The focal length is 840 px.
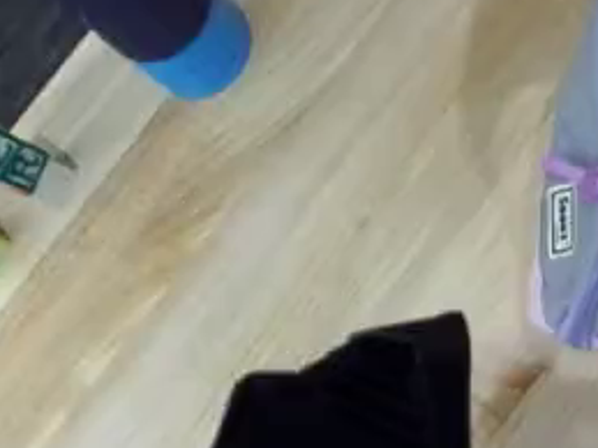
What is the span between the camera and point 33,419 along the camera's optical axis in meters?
0.58

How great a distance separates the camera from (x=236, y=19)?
582 mm

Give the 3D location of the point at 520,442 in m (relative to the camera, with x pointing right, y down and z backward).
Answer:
(0.125, 0.124, -0.459)

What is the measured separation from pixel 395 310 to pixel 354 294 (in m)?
0.03

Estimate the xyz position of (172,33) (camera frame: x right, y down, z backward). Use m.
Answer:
(-0.072, -0.113, -0.536)

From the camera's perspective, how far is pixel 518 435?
0.46 metres

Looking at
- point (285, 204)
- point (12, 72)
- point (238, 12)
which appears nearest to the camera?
point (285, 204)

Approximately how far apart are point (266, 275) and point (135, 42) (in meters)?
0.16

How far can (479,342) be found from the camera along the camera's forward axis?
1.587ft

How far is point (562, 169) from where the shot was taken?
0.43 m

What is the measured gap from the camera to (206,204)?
578 mm

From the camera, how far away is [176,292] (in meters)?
0.57

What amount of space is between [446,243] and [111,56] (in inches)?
11.19

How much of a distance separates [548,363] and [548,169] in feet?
0.37

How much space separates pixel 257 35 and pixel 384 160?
133 mm

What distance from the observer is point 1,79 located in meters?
1.80

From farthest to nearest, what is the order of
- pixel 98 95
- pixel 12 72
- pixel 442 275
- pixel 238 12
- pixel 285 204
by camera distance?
pixel 12 72
pixel 98 95
pixel 238 12
pixel 285 204
pixel 442 275

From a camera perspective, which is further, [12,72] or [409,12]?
[12,72]

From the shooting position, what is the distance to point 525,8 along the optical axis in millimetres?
530

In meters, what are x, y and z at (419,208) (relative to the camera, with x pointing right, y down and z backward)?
(0.075, -0.010, -0.521)

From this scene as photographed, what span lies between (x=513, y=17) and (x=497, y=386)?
0.24 m

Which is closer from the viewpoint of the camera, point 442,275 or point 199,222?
point 442,275
